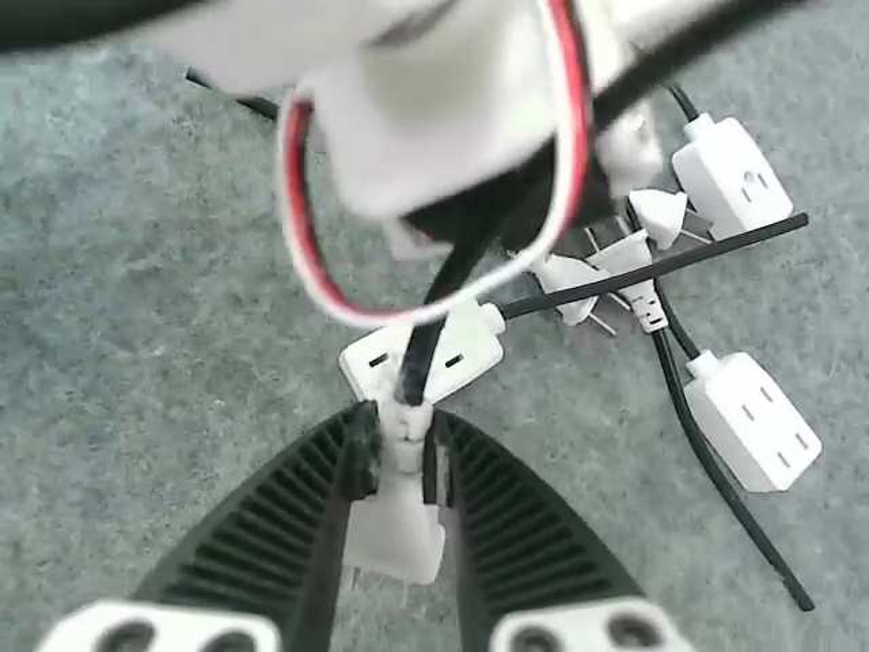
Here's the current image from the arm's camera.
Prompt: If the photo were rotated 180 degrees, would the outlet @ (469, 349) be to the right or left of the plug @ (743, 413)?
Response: right

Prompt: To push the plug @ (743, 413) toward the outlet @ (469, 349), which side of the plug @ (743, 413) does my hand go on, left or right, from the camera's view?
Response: right

